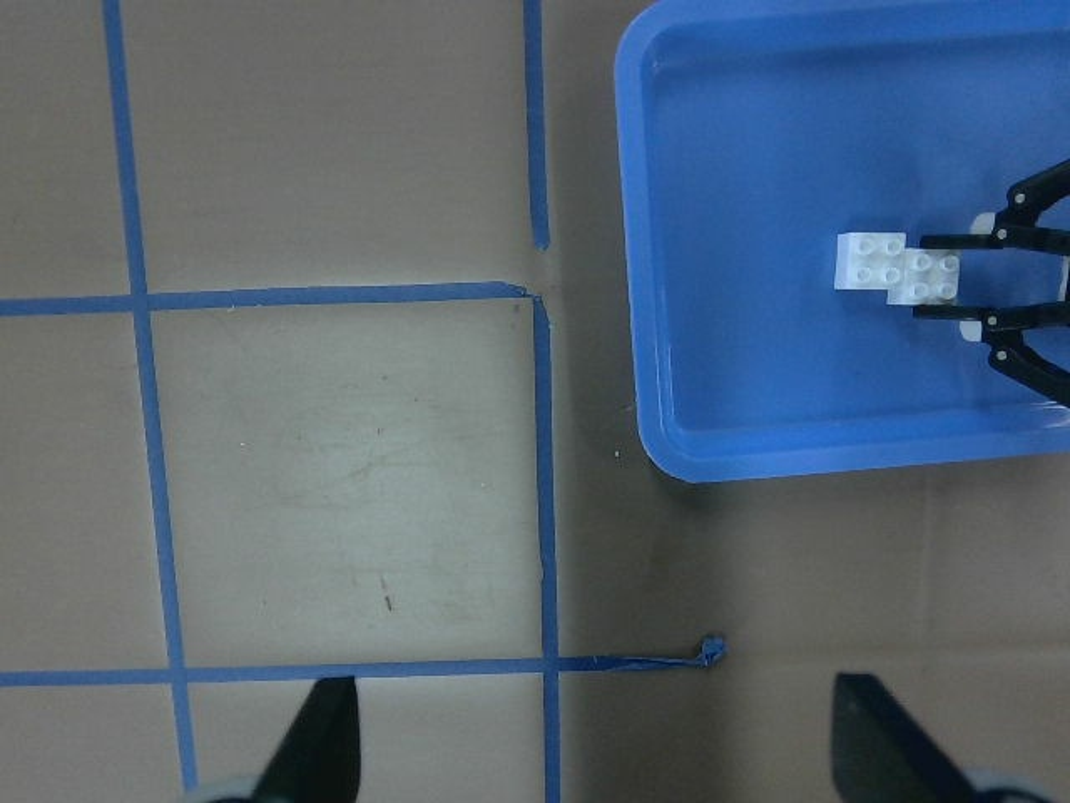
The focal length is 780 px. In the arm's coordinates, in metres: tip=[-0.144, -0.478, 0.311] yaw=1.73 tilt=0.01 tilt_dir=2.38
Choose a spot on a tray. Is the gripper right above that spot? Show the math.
Tray: pixel (786, 129)
Going straight down, the gripper lands at: (558, 442)
Error right in the picture: about 0.136 m
Error up in the picture: about 0.183 m
Picture right, in the arm's axes = (cos(yaw), sin(yaw)) = (cos(1.73), sin(1.73)) = (-0.159, 0.987)
Picture up, in the arm's axes = (-sin(yaw), cos(yaw)) = (-0.987, -0.159)
Move = error right * picture right + error up * picture up = 0.136 * (-0.159, 0.987) + 0.183 * (-0.987, -0.159) = (-0.202, 0.105) m
New position = tip + move = (-0.144, -0.478) + (-0.202, 0.105) = (-0.346, -0.373) m
Length of the move = sqrt((-0.202)^2 + 0.105^2) = 0.228 m
Lined up (within 0.02 m)? 0.228 >= 0.02, so no
